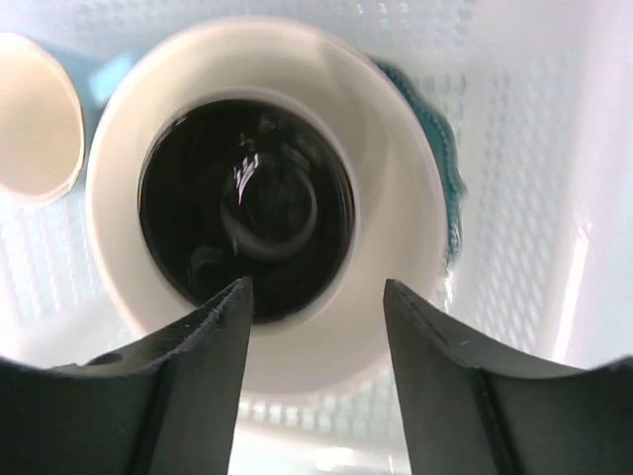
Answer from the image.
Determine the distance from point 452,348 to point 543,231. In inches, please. 8.4 in
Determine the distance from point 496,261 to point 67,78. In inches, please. 10.7 in
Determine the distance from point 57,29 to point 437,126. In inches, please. 9.0 in
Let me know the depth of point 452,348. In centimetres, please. 8.0 cm
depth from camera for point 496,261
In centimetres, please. 26.4 cm
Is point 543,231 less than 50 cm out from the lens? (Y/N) Y
